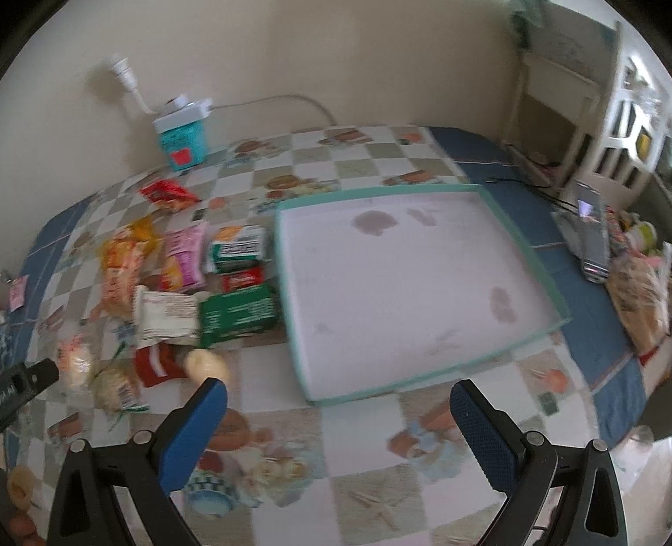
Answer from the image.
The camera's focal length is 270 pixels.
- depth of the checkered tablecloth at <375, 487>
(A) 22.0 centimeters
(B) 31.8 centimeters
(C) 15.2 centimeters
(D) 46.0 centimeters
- (C) 15.2 centimeters
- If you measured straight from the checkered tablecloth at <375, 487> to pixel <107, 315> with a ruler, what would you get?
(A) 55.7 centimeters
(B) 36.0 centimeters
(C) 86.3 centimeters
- (B) 36.0 centimeters
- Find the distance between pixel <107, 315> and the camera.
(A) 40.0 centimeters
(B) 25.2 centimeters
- (B) 25.2 centimeters
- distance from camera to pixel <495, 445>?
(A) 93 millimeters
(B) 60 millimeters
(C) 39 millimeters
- (B) 60 millimeters
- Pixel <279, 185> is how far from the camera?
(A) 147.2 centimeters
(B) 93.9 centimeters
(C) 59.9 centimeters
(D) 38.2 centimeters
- (D) 38.2 centimeters
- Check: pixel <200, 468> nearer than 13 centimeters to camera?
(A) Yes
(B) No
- (B) No
